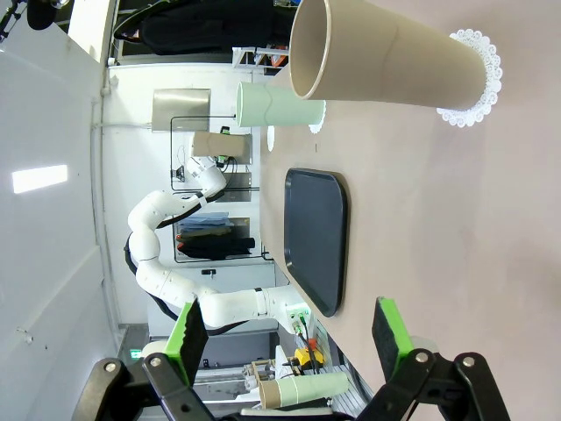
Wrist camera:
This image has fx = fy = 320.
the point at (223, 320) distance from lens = 97.6 cm
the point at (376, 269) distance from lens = 42.5 cm
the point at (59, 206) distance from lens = 259.8 cm
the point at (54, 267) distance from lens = 246.0 cm
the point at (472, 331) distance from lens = 25.1 cm
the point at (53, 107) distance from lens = 228.1 cm
